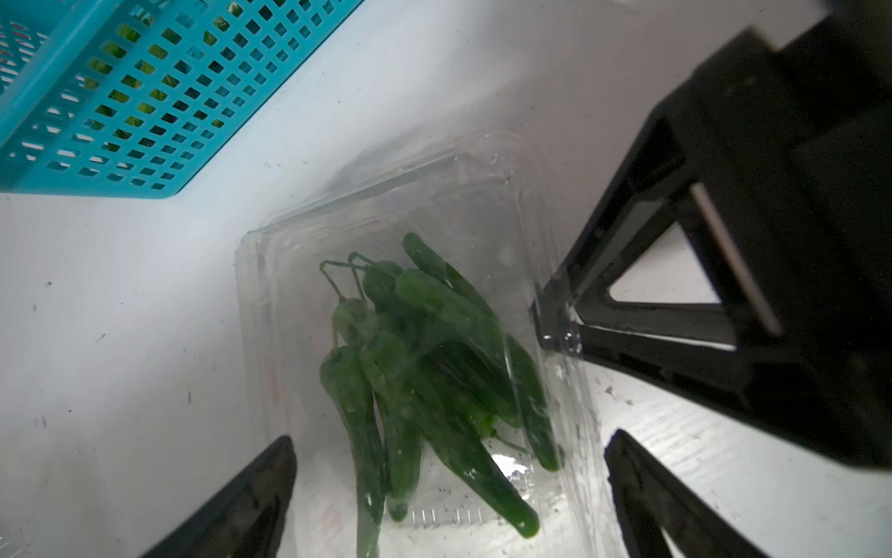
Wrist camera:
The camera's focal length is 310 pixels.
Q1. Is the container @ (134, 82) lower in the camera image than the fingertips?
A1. no

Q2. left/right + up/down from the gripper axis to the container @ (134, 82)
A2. left 7 inches; up 4 inches

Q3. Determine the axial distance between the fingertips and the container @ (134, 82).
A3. 5 inches

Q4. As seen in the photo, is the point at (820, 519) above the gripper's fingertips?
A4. no

